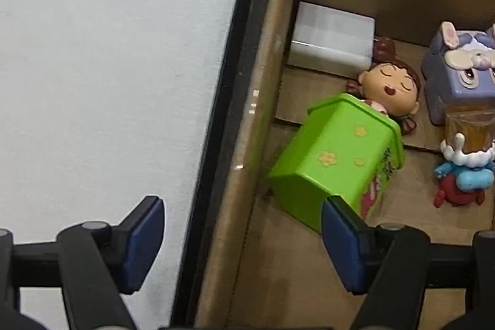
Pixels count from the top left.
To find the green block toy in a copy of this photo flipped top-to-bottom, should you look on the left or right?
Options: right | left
right

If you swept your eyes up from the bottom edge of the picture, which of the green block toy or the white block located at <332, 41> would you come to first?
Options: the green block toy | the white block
the green block toy

